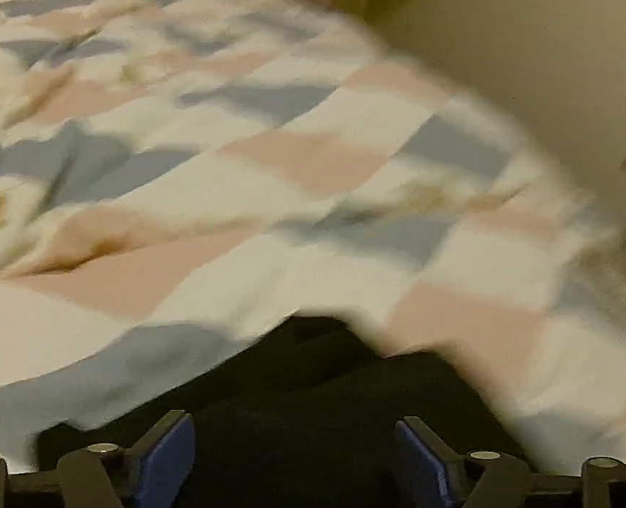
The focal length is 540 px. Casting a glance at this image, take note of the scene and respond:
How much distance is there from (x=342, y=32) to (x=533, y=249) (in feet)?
2.549

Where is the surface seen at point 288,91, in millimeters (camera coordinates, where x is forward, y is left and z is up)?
(681, 30, 212)

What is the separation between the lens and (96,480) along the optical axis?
0.083m

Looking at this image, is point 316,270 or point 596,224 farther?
point 596,224

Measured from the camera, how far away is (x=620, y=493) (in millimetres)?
79

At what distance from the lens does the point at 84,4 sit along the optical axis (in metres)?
0.777

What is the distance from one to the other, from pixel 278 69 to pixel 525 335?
0.498 m

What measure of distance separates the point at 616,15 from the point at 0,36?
1.708 metres

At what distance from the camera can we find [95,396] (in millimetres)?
232

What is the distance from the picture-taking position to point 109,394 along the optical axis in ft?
0.773

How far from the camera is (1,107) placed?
0.425 meters

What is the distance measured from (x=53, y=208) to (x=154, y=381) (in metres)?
0.182

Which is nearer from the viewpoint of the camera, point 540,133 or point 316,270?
point 316,270

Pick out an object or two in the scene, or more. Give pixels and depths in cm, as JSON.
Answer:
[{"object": "checked quilt", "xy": [223, 121], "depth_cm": 56.3}]

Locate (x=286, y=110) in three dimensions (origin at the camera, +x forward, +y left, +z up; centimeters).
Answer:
(64.1, 3.1, 17.5)

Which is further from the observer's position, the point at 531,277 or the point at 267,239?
the point at 531,277

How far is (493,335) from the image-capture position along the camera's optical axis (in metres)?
0.415

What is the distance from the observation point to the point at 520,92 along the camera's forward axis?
1.789 metres
